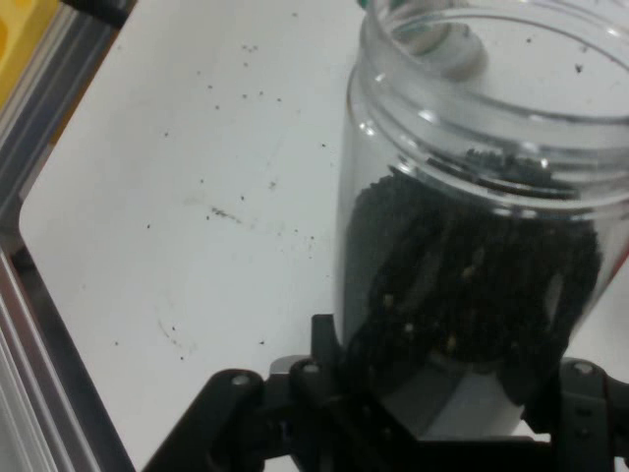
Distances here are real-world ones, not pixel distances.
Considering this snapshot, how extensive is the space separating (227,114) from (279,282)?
16.7cm

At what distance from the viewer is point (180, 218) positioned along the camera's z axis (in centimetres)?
53.6

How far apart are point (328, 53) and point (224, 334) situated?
238mm

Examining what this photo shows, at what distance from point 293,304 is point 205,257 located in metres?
0.11

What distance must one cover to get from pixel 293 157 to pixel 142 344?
0.22 m

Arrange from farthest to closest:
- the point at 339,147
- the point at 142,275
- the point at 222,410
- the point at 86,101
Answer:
1. the point at 86,101
2. the point at 142,275
3. the point at 339,147
4. the point at 222,410

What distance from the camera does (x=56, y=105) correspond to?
87.3 cm

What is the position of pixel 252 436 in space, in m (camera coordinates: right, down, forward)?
(-0.013, 0.042, 0.124)

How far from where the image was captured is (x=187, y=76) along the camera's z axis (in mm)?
566

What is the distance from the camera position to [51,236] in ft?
2.17

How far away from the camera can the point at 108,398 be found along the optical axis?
1.814ft

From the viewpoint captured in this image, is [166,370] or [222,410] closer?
[222,410]

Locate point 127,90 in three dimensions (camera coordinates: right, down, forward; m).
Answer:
(-0.195, -0.151, 0.622)

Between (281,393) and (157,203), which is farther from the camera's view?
(157,203)

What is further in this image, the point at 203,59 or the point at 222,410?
the point at 203,59

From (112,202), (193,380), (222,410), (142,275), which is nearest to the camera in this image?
(222,410)

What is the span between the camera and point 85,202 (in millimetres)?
631

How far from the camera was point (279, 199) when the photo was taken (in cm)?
46.9

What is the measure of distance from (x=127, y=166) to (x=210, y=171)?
0.12 metres

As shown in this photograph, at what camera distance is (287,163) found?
18.53 inches

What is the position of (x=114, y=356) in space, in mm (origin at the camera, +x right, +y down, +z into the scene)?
(-186, 113, 558)

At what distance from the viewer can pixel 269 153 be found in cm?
48.4

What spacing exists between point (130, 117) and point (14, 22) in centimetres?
39.3
